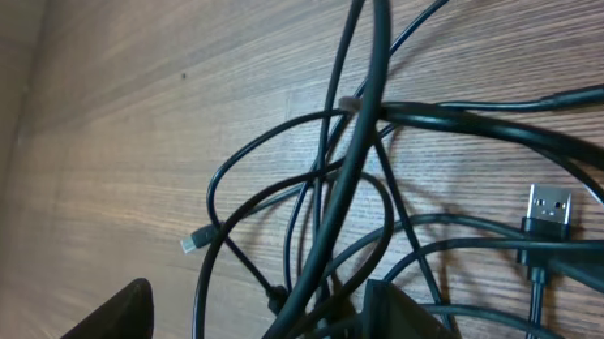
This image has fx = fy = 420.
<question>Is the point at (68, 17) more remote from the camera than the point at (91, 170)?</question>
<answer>Yes</answer>
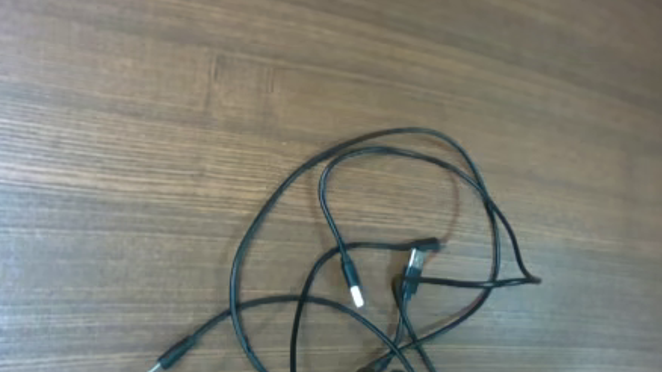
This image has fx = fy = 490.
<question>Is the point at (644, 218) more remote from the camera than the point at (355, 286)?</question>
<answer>Yes</answer>
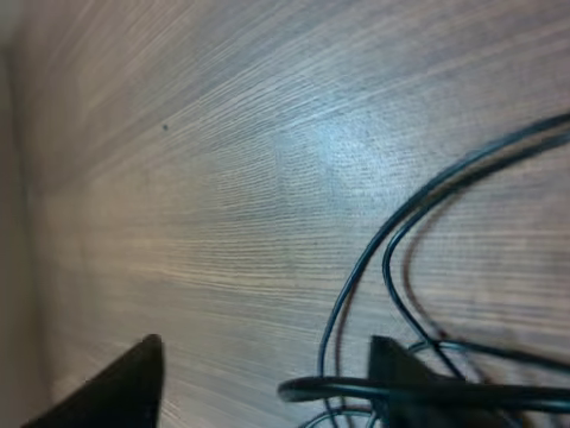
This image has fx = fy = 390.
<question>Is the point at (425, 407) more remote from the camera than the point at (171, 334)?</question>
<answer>No</answer>
